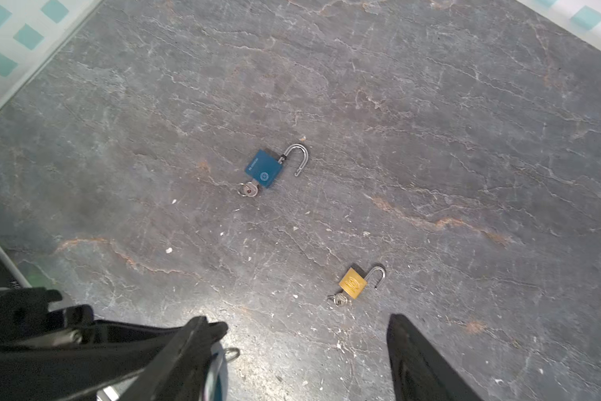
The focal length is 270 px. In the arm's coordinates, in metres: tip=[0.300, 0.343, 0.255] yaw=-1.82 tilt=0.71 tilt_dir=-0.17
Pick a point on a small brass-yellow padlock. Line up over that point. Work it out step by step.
Small brass-yellow padlock: at (353, 282)
Going straight down, the gripper lands at: (309, 275)
Error right in the image ~ 0.052 m
Error up in the image ~ -0.006 m
Image right, in the arm's axes = (cos(yaw), sin(yaw)) = (cos(-1.82), sin(-1.82)) = (-0.247, -0.969)
Image up, in the arm's axes = (-sin(yaw), cos(yaw)) = (0.969, -0.247)
Move = error right * image right + error up * image up = 0.052 * (-0.247, -0.969) + (-0.006) * (0.969, -0.247) = (-0.019, -0.049) m
Goal = tip + move = (0.300, 0.343) + (-0.019, -0.049) = (0.281, 0.294) m
Distance to move = sqrt((-0.019)**2 + (-0.049)**2) = 0.053 m
Lined up already (within 0.02 m)? 0.053 >= 0.02, so no
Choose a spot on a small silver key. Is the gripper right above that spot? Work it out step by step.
Small silver key: at (247, 190)
Going straight down, the gripper lands at: (309, 275)
Error right in the image ~ -0.080 m
Error up in the image ~ 0.099 m
Image right, in the arm's axes = (cos(yaw), sin(yaw)) = (cos(-1.82), sin(-1.82)) = (-0.247, -0.969)
Image up, in the arm's axes = (-sin(yaw), cos(yaw)) = (0.969, -0.247)
Move = error right * image right + error up * image up = -0.080 * (-0.247, -0.969) + 0.099 * (0.969, -0.247) = (0.116, 0.053) m
Goal = tip + move = (0.300, 0.343) + (0.116, 0.053) = (0.416, 0.396) m
Distance to move = sqrt(0.116**2 + 0.053**2) = 0.128 m
Lined up (within 0.02 m)? 0.128 >= 0.02, so no
